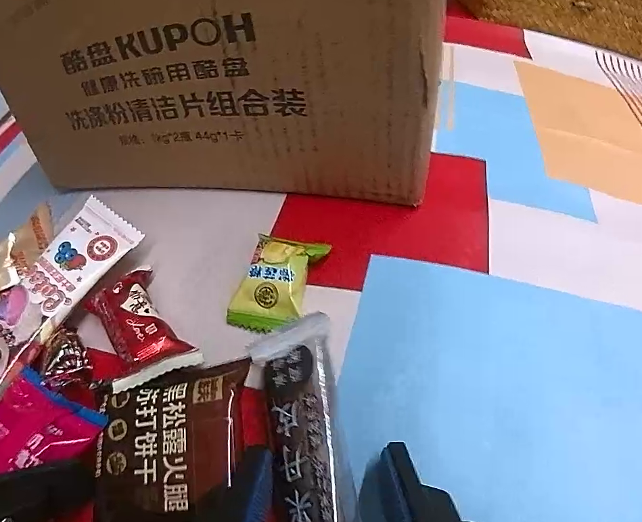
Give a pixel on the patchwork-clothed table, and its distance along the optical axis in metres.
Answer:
[557, 365], 0.130 metres

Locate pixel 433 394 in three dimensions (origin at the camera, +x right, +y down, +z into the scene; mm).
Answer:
(37, 43, 128)

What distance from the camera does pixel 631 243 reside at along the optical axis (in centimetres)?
16.7

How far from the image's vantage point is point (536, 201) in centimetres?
18.7

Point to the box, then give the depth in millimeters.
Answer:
(239, 53), 142 millimeters

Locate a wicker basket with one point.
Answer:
(557, 6)

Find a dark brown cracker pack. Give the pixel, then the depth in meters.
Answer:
[164,460], 0.106 meters

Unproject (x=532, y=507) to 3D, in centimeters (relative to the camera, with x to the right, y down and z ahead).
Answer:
(6.6, 7.2, 9.9)

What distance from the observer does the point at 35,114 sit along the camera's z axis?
183 millimetres

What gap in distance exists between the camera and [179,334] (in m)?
0.154

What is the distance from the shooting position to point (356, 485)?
0.363 feet

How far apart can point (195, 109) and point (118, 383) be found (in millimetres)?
116

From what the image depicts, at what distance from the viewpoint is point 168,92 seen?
0.162 meters

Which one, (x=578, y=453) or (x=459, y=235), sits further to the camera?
(x=459, y=235)

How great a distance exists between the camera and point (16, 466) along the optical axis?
95 millimetres

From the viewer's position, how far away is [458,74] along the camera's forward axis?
289 millimetres

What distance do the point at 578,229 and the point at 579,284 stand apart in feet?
0.118

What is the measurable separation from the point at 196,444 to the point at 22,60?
0.661ft

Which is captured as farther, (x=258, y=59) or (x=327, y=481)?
(x=258, y=59)

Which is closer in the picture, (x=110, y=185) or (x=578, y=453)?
(x=578, y=453)

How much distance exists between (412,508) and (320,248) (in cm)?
10.6
